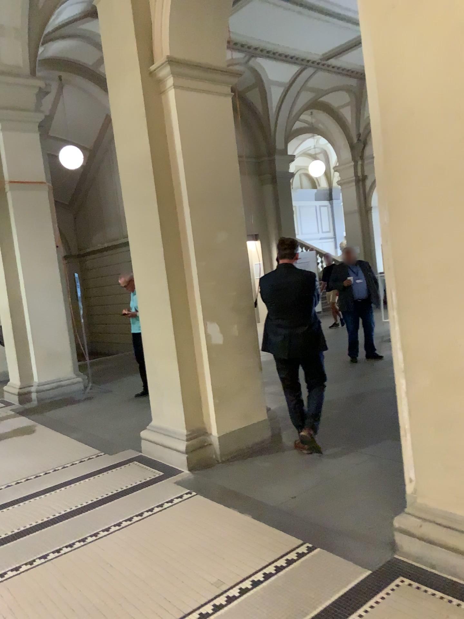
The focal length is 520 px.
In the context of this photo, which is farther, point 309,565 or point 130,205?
point 130,205

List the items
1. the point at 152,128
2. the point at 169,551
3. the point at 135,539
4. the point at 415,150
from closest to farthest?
the point at 415,150
the point at 169,551
the point at 135,539
the point at 152,128

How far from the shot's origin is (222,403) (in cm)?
432

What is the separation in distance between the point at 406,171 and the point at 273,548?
6.79 feet

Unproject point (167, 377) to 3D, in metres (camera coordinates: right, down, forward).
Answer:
(-0.56, 0.58, 4.33)

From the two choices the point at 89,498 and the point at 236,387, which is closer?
the point at 89,498

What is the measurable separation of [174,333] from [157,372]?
1.46 ft

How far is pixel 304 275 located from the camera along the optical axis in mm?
4082

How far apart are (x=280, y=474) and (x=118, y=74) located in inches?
135

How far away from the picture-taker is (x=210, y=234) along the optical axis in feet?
14.0

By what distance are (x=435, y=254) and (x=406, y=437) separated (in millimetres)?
919

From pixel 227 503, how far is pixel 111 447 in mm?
1880

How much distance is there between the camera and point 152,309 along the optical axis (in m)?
4.36

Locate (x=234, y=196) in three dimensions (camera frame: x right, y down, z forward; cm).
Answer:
(1, -96, 442)

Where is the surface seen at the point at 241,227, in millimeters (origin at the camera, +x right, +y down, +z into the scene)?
(76, -699, 4484)

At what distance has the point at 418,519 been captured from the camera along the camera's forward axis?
2537 millimetres

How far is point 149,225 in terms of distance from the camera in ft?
14.2

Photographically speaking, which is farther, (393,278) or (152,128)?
(152,128)

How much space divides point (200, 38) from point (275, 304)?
88.2 inches

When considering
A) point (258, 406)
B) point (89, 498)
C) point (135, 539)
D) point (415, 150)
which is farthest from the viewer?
point (258, 406)

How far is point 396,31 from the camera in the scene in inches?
93.3

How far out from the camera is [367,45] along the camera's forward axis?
266 centimetres

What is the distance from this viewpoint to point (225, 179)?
14.2ft
